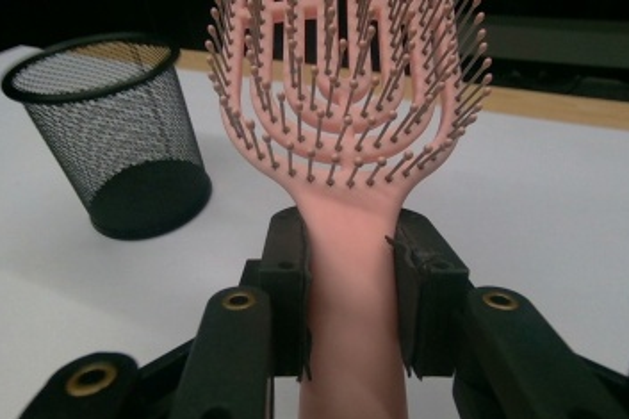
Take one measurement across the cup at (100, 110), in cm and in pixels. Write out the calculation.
Real size ~ 12.1 cm
Opposite edges: (83, 37), (130, 237)
Size in pixels = sqrt((130 - 83)**2 + (237 - 37)**2) = 205 px
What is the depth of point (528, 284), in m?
0.202
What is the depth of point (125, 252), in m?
0.236
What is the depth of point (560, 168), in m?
0.273
